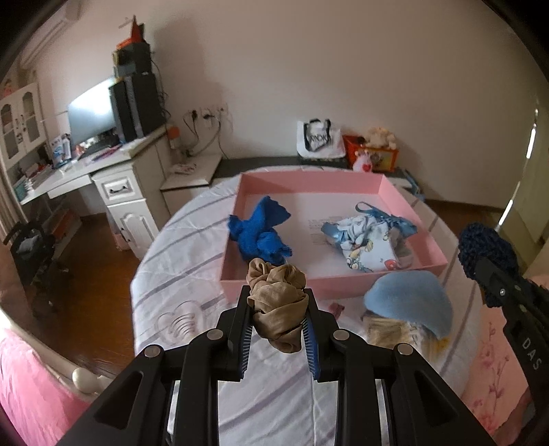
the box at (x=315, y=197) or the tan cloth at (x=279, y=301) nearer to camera The tan cloth, by the look of it.
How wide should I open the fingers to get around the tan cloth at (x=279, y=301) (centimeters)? About 3.0 cm, judging by the image.
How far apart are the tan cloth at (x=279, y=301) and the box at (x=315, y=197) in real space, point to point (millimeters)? Around 343 mm, point to point.
